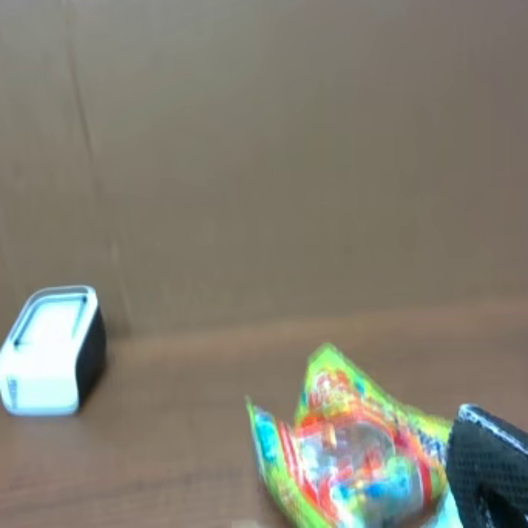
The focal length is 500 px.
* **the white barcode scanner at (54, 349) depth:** 0.521 m
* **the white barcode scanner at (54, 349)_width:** 0.114 m
